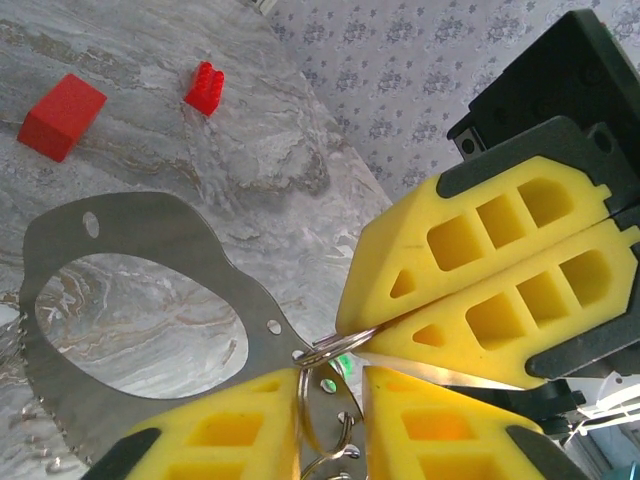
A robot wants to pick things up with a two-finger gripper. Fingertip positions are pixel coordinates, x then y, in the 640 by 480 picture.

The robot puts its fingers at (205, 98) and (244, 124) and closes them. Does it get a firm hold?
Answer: No

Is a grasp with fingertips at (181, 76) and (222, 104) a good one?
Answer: Yes

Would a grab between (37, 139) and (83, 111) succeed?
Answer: No

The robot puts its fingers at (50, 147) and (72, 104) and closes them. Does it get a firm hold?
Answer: No

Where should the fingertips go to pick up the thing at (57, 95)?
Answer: [[23, 101], [97, 145]]

